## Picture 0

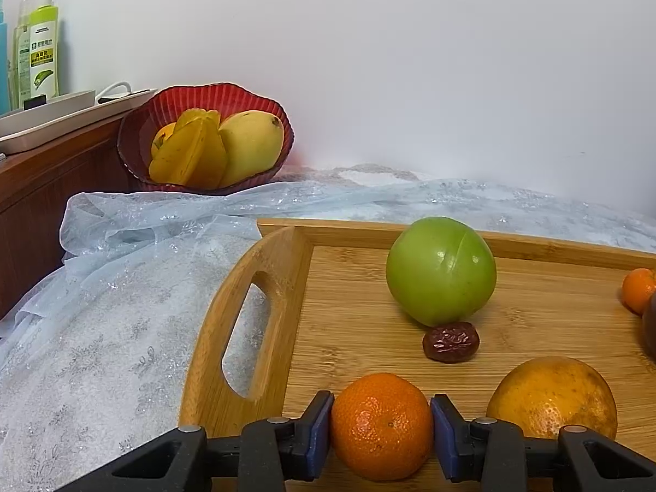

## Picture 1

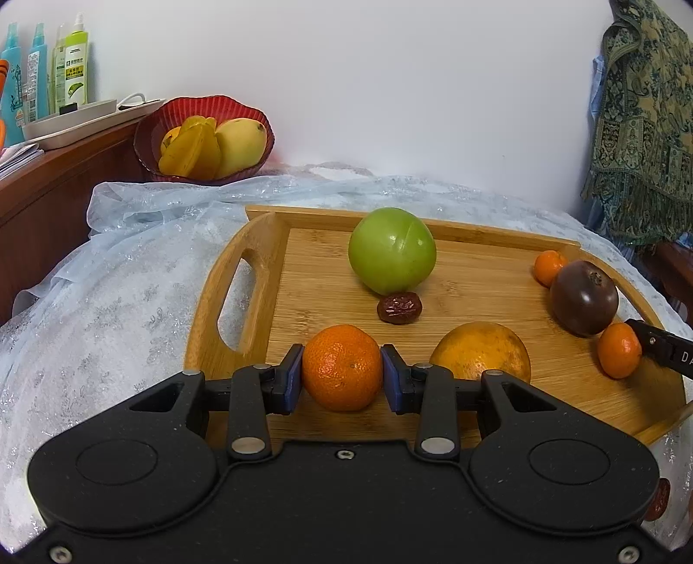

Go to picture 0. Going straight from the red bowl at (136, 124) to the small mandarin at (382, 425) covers 481 mm.
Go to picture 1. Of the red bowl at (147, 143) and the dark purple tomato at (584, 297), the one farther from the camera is the red bowl.
